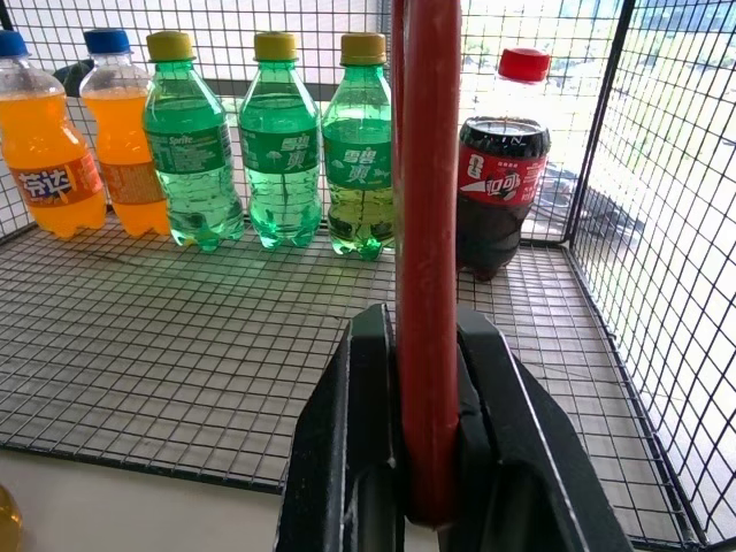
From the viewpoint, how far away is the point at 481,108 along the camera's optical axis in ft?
1.026

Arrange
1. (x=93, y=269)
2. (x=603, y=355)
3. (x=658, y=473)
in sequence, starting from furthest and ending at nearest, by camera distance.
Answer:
1. (x=93, y=269)
2. (x=603, y=355)
3. (x=658, y=473)

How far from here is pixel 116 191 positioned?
1.249 ft

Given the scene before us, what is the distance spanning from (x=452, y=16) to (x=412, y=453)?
0.058 metres

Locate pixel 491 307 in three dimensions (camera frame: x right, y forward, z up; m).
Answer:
(0.095, 0.328, -0.023)

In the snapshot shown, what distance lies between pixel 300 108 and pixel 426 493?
326 millimetres

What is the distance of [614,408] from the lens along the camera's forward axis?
248 millimetres

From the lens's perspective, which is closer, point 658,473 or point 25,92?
point 658,473

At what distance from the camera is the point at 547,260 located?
1.248 feet

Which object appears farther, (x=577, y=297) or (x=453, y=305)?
(x=577, y=297)

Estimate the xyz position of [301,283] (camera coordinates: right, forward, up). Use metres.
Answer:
(-0.046, 0.355, -0.006)

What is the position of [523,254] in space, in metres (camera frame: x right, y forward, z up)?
(0.140, 0.390, 0.018)

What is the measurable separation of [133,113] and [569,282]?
37.0 cm

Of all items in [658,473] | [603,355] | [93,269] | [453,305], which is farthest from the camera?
[93,269]

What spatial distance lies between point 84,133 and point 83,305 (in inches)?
6.49

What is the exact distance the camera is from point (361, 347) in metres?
0.074

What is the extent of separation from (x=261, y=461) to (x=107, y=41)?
34.8 centimetres

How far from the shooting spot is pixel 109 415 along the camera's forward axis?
0.242m

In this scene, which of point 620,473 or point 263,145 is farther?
point 263,145

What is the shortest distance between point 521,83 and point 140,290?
30.7cm

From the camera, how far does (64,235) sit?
1.334ft

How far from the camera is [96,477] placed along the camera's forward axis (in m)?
0.216

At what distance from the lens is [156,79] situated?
0.334m
